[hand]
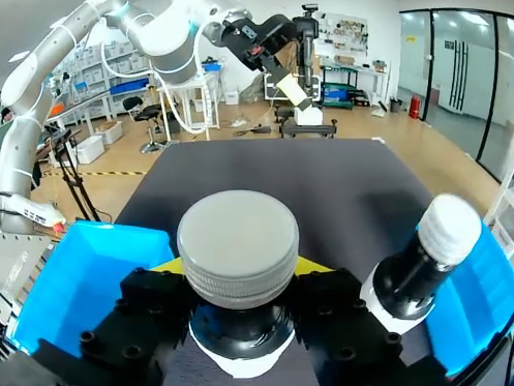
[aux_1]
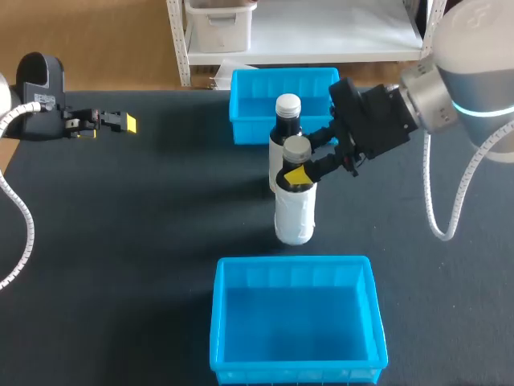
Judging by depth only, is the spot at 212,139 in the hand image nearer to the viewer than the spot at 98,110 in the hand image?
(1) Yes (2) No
1
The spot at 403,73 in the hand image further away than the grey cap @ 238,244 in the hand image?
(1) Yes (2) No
1
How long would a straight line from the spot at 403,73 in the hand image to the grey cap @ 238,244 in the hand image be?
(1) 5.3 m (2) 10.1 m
1
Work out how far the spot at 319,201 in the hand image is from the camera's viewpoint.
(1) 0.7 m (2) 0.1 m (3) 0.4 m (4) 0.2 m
3
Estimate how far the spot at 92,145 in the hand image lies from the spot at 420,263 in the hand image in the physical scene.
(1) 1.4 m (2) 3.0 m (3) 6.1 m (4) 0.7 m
2
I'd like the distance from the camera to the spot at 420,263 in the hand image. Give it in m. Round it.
0.1 m
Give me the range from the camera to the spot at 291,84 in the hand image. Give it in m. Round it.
0.3 m
